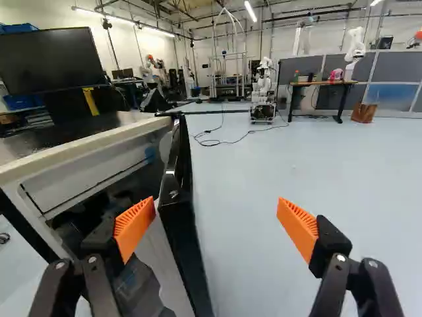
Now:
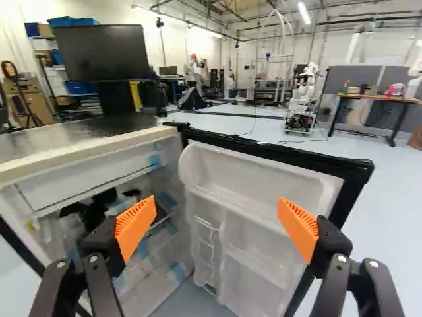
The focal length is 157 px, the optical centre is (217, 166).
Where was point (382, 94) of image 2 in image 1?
[326, 80]
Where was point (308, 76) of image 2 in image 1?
[264, 69]
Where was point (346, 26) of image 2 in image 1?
[289, 21]
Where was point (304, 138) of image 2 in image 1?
[269, 126]
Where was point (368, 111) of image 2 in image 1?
[317, 95]
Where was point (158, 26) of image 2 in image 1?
[105, 27]
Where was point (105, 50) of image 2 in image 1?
[50, 56]
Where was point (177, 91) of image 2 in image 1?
[136, 95]
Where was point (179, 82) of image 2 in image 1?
[137, 85]
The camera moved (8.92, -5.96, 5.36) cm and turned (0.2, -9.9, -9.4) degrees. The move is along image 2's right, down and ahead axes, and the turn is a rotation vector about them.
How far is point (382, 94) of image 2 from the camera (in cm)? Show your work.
Match in image 1: (326, 80)
Lens distortion: too large to triangulate
Depth by eye ~ 261.1 cm
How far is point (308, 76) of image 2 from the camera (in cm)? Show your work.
Match in image 1: (264, 69)
Lens distortion: small
Corrected for the turn = (264, 69) rotated by (-0.2, 9.9, 9.4) degrees = (312, 74)
Disparity in x = 312 - 308 = 4 px, too small to triangulate
Depth by eye ~ 237.2 cm
